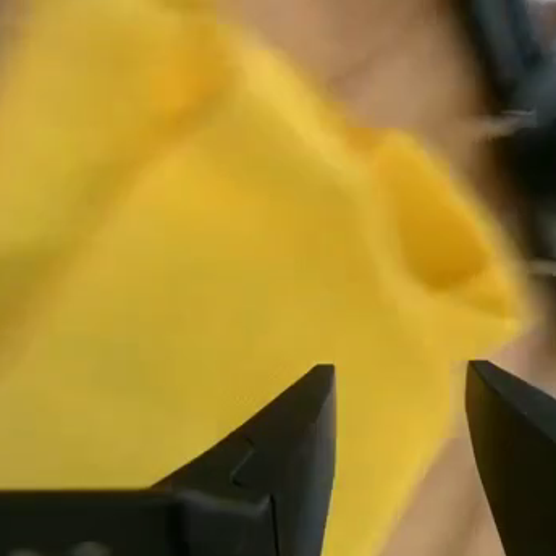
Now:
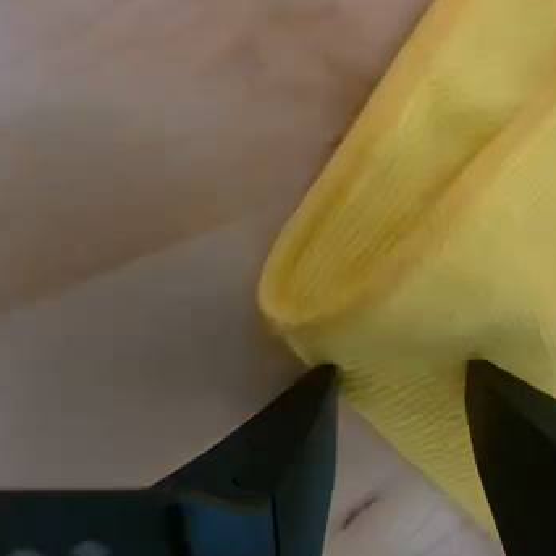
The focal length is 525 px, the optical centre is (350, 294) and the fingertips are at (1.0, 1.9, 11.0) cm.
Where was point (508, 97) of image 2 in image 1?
[31, 235]
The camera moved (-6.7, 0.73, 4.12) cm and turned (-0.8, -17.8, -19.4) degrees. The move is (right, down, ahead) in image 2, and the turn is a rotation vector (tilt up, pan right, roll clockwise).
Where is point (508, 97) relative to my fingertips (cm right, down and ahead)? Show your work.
In image 1: (31, 235)
Lens distortion: small
Without the rotation = (31, 235) rotated by (0.8, 17.8, 19.4) degrees = (254, 169)
Disparity in x = 254 - 508 = -254 px
Pixels from centre = 254 - 350 = -96 px
Depth = (focal length * move right - pixels from centre * move ahead) / disparity = (525 * (-6.7) - (-96) * 4.12) / (-254) = (-3517.5 - (-395.52)) / (-254) = -3121.98 / (-254) = 12.3 cm
Right of the camera = (x - centre x) * depth / focal length = (508 - 350) * 12.3 / 525 = 3.7 cm
Down from the camera = (y - centre y) * depth / focal length = (97 - 294) * 12.3 / 525 = -4.6 cm
From the fingertips = (right, down, depth) - fingertips = (3.7, -4.6, 12.3) - (1.0, 1.9, 11.0) = (2.7, -6.5, 1.3) cm
Is that point where the fingertips would close? no
